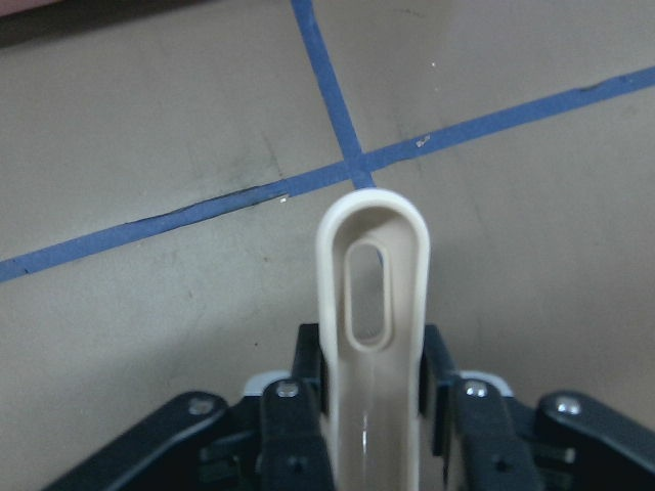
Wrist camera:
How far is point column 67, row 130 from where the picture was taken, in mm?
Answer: roughly 235 mm
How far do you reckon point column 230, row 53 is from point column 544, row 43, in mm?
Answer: roughly 160 mm
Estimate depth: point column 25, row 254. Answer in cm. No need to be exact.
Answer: roughly 23 cm
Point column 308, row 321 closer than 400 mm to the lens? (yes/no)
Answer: yes
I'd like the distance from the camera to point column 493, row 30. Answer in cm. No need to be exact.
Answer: roughly 24 cm
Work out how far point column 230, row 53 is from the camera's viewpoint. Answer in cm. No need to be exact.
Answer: roughly 24 cm
